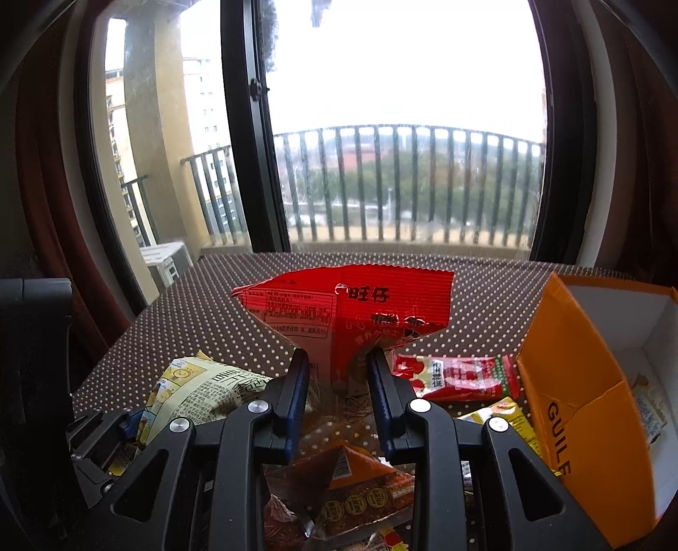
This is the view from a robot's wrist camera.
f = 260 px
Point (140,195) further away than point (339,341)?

Yes

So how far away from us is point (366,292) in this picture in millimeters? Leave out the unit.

112

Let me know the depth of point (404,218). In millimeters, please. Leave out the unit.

664

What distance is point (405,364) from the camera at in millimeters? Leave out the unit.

252

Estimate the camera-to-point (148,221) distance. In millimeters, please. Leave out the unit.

2008

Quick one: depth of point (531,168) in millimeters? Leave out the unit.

480

